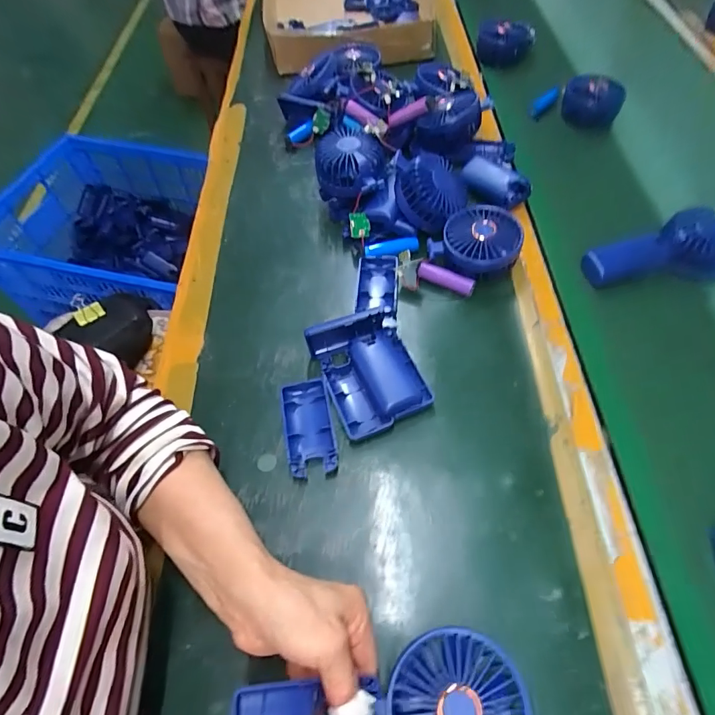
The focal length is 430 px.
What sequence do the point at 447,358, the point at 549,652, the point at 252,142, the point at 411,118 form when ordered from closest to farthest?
the point at 549,652
the point at 447,358
the point at 411,118
the point at 252,142

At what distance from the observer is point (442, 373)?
448 mm

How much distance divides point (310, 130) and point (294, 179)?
0.083m

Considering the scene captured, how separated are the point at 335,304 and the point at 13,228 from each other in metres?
1.289

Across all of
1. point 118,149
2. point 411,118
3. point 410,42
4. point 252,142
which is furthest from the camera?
point 118,149

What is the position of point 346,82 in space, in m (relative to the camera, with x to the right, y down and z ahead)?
(-0.014, -0.396, 0.650)

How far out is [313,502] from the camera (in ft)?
1.222

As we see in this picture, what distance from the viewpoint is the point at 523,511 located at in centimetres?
34.9

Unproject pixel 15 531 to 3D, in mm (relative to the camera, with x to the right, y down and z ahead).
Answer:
(-163, 84, 213)

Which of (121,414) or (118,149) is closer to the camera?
(121,414)

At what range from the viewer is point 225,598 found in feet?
0.901

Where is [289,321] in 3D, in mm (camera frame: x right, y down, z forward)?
(-73, -39, 483)

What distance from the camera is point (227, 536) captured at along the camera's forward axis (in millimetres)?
288

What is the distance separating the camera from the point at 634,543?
326 millimetres

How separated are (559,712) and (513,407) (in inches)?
9.25

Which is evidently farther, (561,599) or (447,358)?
(447,358)

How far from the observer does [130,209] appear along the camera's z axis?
4.690ft

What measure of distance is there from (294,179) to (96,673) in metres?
0.597

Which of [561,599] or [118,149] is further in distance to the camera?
[118,149]

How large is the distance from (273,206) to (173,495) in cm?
42.2

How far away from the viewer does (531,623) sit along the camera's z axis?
0.301 meters

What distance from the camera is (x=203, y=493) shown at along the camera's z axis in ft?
1.031

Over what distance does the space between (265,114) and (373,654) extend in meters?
0.741
